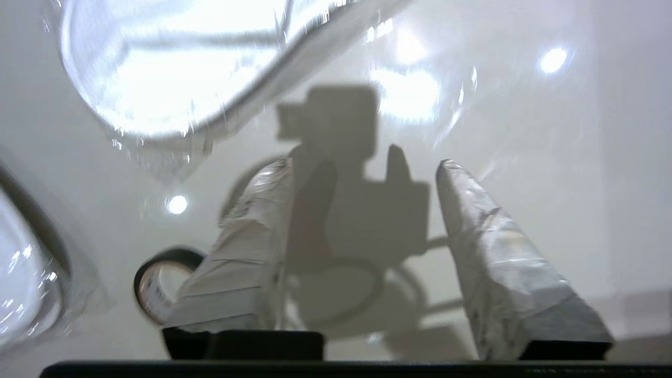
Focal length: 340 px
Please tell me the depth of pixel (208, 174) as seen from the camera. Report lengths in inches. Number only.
9.2
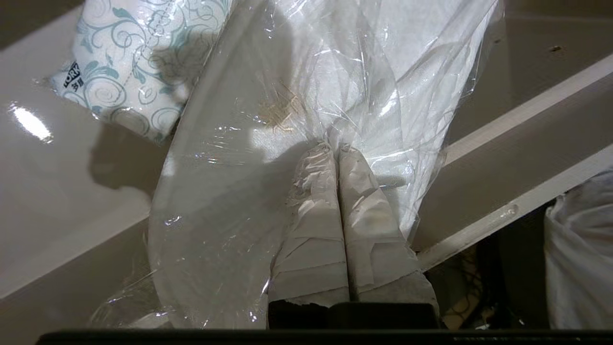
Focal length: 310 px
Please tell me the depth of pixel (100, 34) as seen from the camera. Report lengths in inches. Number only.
8.3
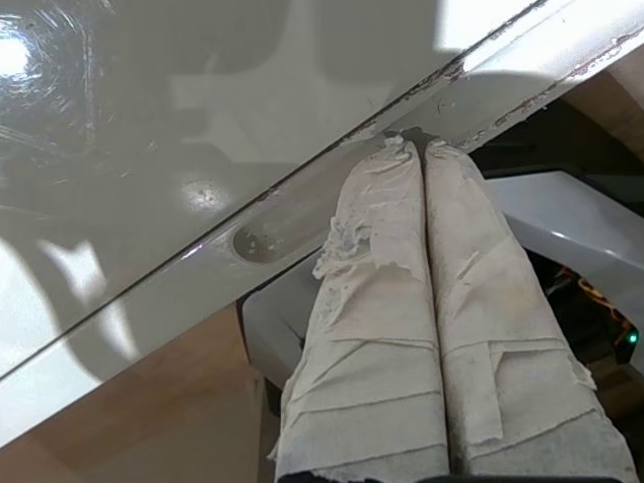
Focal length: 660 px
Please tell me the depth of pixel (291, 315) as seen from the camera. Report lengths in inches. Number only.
27.8
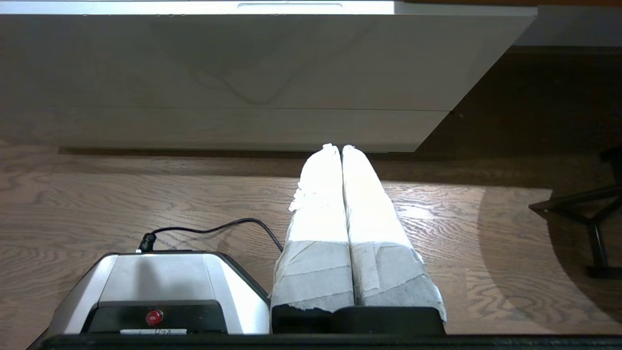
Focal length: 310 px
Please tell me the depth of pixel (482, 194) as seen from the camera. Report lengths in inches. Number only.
34.5
